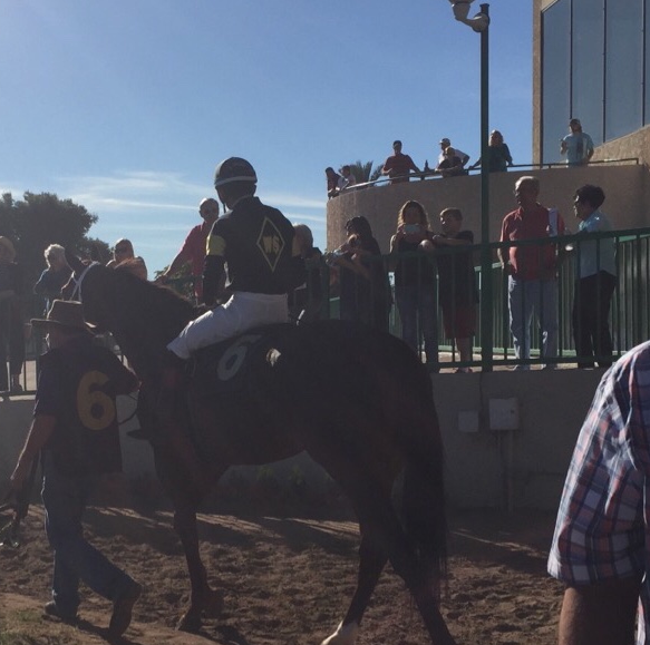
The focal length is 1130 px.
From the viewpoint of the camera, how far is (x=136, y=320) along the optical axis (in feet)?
25.4

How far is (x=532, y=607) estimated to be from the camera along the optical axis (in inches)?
280

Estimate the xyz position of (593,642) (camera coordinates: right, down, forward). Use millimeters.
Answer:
(498, 593, 2069)

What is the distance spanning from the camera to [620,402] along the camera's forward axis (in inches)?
79.7

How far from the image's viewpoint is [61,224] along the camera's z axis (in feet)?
226

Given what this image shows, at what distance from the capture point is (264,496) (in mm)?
10637

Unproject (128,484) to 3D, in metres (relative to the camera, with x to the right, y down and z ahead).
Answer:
(-2.01, 1.66, 11.60)

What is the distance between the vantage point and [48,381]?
269 inches

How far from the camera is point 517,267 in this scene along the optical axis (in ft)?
33.8

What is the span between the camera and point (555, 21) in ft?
74.2

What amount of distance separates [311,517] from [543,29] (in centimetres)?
1577

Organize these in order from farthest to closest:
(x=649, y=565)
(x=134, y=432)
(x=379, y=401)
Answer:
(x=134, y=432) → (x=379, y=401) → (x=649, y=565)

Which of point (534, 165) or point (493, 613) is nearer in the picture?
point (493, 613)

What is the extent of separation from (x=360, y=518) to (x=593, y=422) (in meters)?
4.25

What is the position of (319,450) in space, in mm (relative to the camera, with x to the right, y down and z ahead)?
(-32, 741, 6512)

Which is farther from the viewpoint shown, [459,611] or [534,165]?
[534,165]

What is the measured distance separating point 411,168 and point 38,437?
13.3 m

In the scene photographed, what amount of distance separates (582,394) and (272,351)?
13.5ft

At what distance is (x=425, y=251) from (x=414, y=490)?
4916mm

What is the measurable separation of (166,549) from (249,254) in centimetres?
320

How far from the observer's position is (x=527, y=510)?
33.1 feet

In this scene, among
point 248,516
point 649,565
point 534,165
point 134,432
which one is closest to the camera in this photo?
point 649,565
